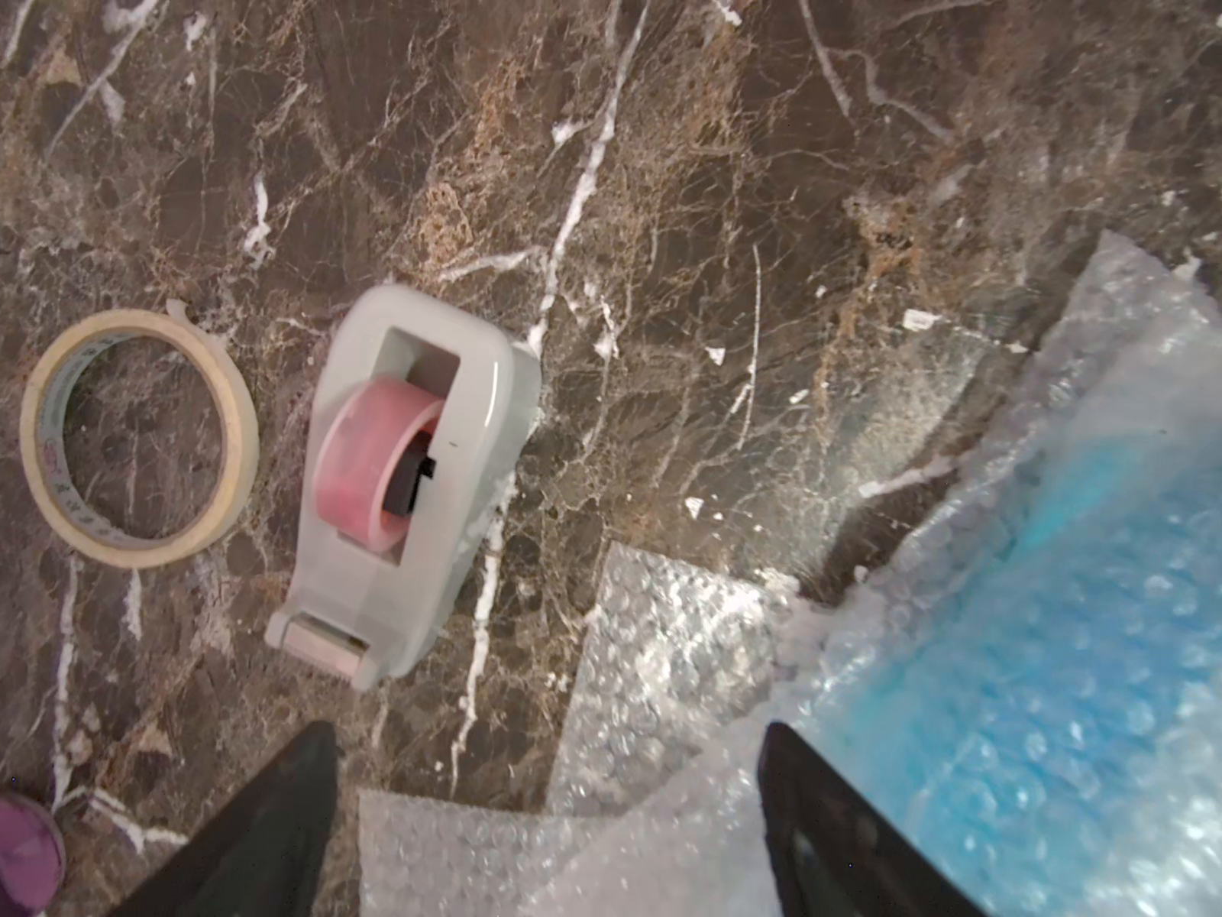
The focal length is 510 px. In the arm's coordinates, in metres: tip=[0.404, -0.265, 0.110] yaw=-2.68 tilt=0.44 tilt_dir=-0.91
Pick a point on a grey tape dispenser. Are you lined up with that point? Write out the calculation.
Grey tape dispenser: pixel (400, 491)
Going straight down, the gripper lands at: (570, 590)
Gap right in the picture: about -0.045 m
Gap up in the picture: about 0.040 m
Picture right, in the arm's axes = (cos(yaw), sin(yaw)) = (cos(-2.68), sin(-2.68)) = (-0.895, -0.445)
Picture up, in the arm's axes = (-sin(yaw), cos(yaw)) = (0.445, -0.895)
Move = gap right * picture right + gap up * picture up = -0.045 * (-0.895, -0.445) + 0.040 * (0.445, -0.895) = (0.058, -0.016) m
Goal = tip + move = (0.404, -0.265) + (0.058, -0.016) = (0.462, -0.281) m
Length of the move = sqrt(0.058^2 + (-0.016)^2) = 0.060 m
Lined up (within 0.02 m)? 0.060 >= 0.02, so no
